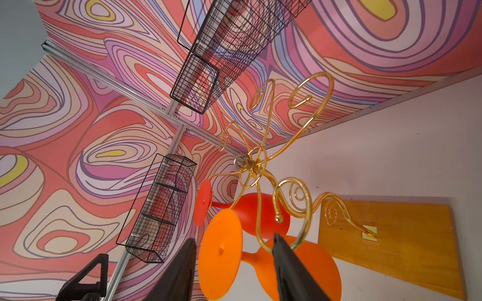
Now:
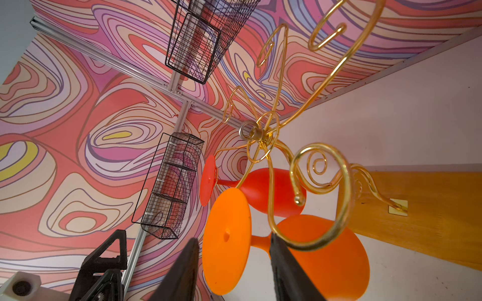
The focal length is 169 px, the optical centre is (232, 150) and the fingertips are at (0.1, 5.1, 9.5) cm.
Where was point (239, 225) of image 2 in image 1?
[232, 241]
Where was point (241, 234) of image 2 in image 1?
[233, 249]
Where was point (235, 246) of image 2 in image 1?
[228, 259]
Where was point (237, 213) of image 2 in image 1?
[231, 230]
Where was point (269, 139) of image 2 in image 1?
[259, 169]
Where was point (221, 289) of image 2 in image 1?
[215, 295]
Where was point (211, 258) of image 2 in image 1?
[206, 269]
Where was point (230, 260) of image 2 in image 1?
[224, 271]
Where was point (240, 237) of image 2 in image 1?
[233, 251]
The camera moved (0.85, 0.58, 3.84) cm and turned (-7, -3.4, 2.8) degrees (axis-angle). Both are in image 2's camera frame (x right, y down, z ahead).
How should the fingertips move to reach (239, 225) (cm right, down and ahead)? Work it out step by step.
Same point in image 1: (232, 241)
Lens distortion: small
With the camera's turn undone = (232, 241) rotated by (7, 3.4, -2.8) degrees = (246, 216)
Parallax in y = 216 - 225 = -9 px, too small to triangulate
Depth by eye: about 13.7 cm
Right of the camera: about 0.5 cm
Down from the camera: about 5.7 cm
Offset = (right, down, depth) - fingertips = (0.5, 5.7, 13.7) - (0.1, 5.1, 9.5) = (0.4, 0.6, 4.2) cm
Between the fingers? no
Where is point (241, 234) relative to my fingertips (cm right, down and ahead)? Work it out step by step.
Same point in image 1: (233, 249)
Lens distortion: small, but non-square pixels can throw off triangulation
Depth by eye: about 13.1 cm
Right of the camera: about 0.6 cm
Down from the camera: about 6.1 cm
Offset = (right, down, depth) - fingertips = (0.6, 6.1, 13.1) - (0.1, 5.1, 9.5) = (0.5, 1.0, 3.6) cm
Between the fingers? no
